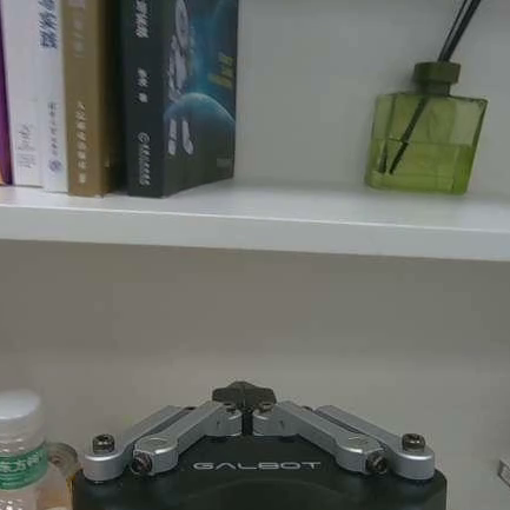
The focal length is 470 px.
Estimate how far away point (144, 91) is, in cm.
23.6
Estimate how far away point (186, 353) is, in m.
0.436
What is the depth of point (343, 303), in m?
0.428
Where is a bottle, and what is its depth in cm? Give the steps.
Location: (426, 130)
Edge pixels: (373, 119), (478, 134)
Apparent span = √((478 - 373)² + (134 - 119)²) = 106 px
Real span ≈ 8.1 cm
Distance = focal length × real span / apparent span = 470 × 8.1 / 106 = 35.9 cm
